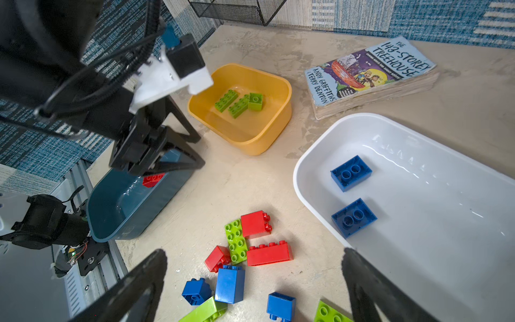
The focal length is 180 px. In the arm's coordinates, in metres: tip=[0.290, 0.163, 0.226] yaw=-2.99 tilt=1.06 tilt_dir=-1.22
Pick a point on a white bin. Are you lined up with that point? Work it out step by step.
White bin: pixel (306, 156)
Where the gripper would land if it went straight down: (303, 276)
Offset right in the image ≈ 0.032 m
Offset up in the image ≈ 0.146 m
Image right, in the arm's axes = (cos(yaw), sin(yaw)) = (cos(-2.99), sin(-2.99)) = (-0.989, -0.151)
Image up, in the arm's axes = (-sin(yaw), cos(yaw)) = (0.151, -0.989)
Move = offset right × image right + offset up × image up = 0.032 × (-0.989, -0.151) + 0.146 × (0.151, -0.989) = (-0.010, -0.149) m
Goal = tip + move = (0.290, 0.163) + (-0.010, -0.149) = (0.280, 0.014) m
Distance to move = √((-0.010)² + (-0.149)²) = 0.149 m
Lined up (within 0.02 m)? 0.149 ≥ 0.02, so no
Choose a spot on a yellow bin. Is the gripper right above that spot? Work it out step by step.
Yellow bin: pixel (288, 91)
Where the gripper would land if it went straight down: (303, 276)
Offset right in the image ≈ 0.017 m, ignoring height (the point only appears left of the landing spot because of the viewpoint)
Offset up in the image ≈ 0.298 m
Image right, in the arm's axes = (cos(yaw), sin(yaw)) = (cos(-2.99), sin(-2.99)) = (-0.989, -0.151)
Image up, in the arm's axes = (-sin(yaw), cos(yaw)) = (0.151, -0.989)
Move = offset right × image right + offset up × image up = 0.017 × (-0.989, -0.151) + 0.298 × (0.151, -0.989) = (0.028, -0.297) m
Goal = tip + move = (0.290, 0.163) + (0.028, -0.297) = (0.318, -0.134) m
Distance to move = √(0.028² + (-0.297)²) = 0.298 m
Lined up (within 0.02 m)? 0.298 ≥ 0.02, so no
